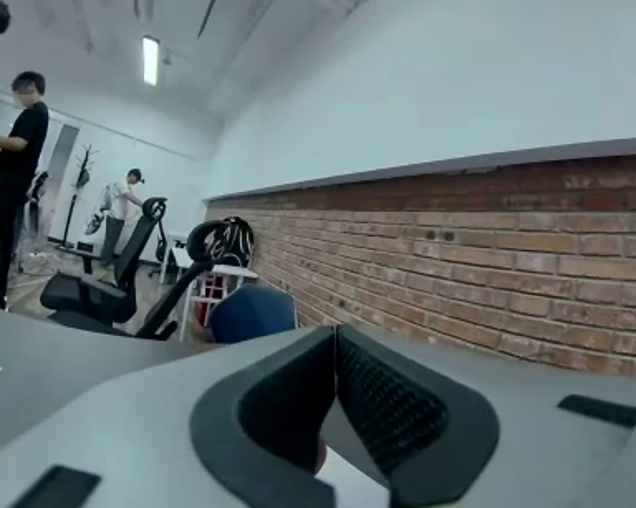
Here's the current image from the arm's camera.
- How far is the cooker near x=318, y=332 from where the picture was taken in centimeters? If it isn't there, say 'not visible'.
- not visible
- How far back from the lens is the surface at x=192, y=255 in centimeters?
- 83 centimeters
